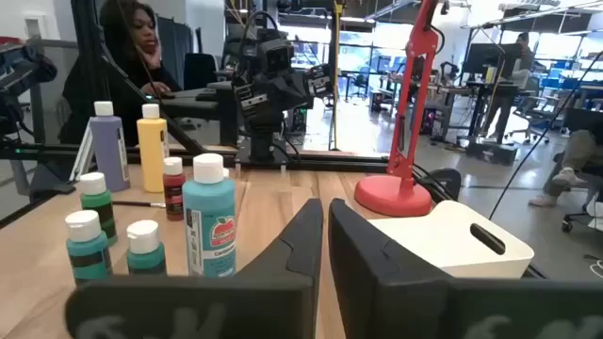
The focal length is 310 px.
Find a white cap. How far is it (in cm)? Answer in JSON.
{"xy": [82, 221], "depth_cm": 29.2}
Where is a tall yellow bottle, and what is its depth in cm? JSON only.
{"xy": [152, 125], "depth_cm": 53.7}
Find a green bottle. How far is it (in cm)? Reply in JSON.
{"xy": [95, 197], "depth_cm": 39.0}
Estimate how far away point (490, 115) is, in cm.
399.2
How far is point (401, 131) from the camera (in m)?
0.57
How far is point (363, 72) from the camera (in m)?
4.95
